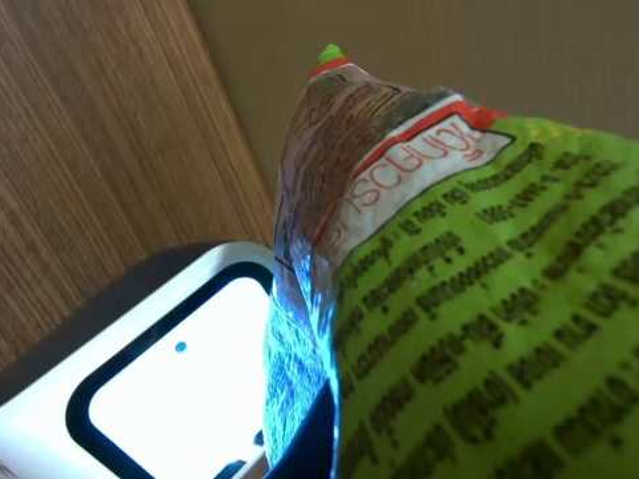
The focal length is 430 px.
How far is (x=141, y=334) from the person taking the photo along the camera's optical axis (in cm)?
15.3

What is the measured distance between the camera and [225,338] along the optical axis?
0.170m

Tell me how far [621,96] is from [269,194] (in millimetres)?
212

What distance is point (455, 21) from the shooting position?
0.610 feet

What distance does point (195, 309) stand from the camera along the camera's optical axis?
16.1 centimetres

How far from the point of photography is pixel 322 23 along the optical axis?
22.5 cm

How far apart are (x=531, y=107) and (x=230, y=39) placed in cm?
17.9

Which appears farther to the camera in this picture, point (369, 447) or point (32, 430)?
point (32, 430)

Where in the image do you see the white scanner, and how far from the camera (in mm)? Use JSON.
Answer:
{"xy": [159, 386], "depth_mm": 158}

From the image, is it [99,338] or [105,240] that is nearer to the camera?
[99,338]

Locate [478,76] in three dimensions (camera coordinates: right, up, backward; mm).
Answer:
(73, 75, -191)

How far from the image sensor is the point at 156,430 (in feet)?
0.523

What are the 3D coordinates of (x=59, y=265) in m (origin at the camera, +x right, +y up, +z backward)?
(-0.117, -0.012, -0.205)

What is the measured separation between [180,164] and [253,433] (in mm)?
153

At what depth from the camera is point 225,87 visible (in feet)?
0.927

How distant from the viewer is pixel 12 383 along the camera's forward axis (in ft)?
0.510

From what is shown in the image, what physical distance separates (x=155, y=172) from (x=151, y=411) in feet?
0.436

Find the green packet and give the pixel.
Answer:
[531, 293]

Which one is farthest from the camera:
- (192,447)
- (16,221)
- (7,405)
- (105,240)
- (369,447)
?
(105,240)
